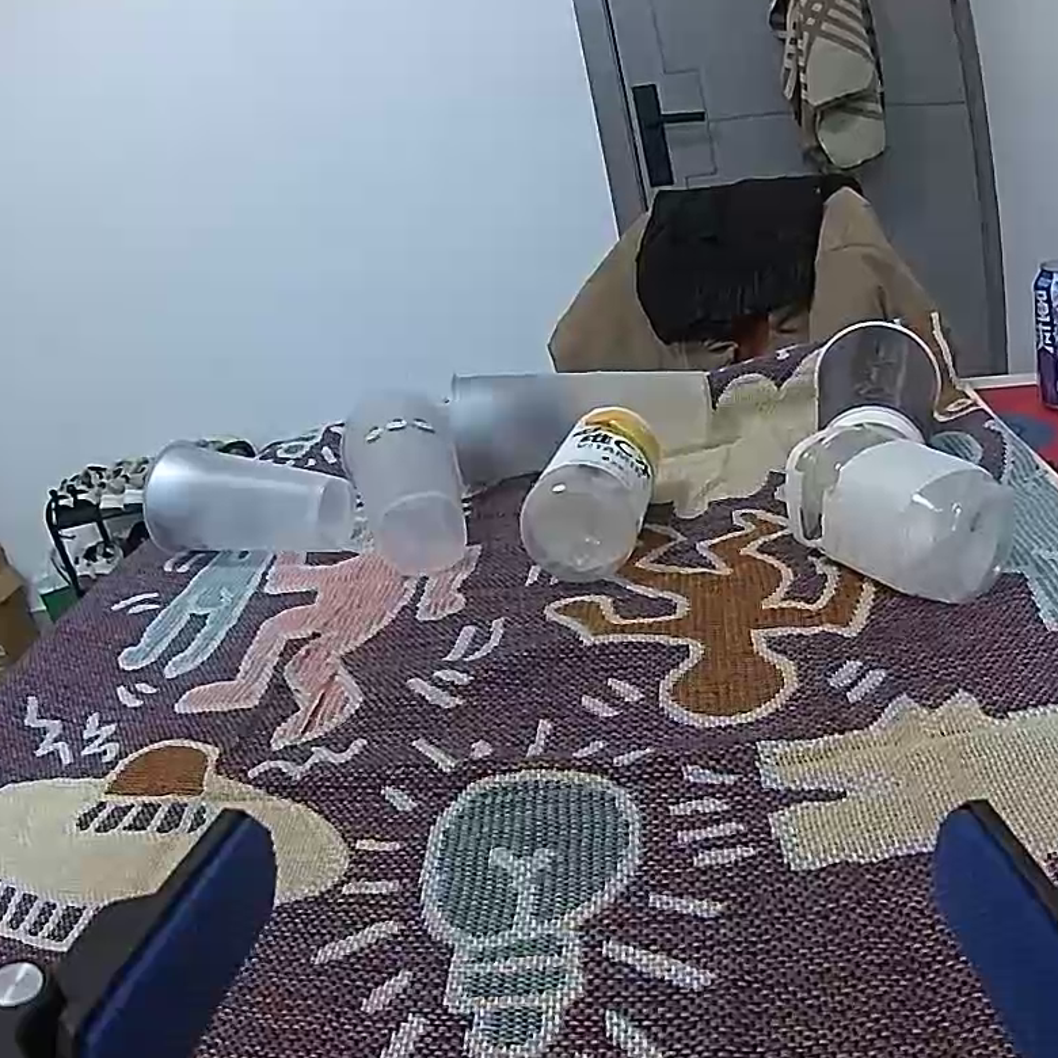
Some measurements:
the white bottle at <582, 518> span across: 5.8 centimetres.
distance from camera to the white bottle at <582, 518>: 43.3 centimetres.
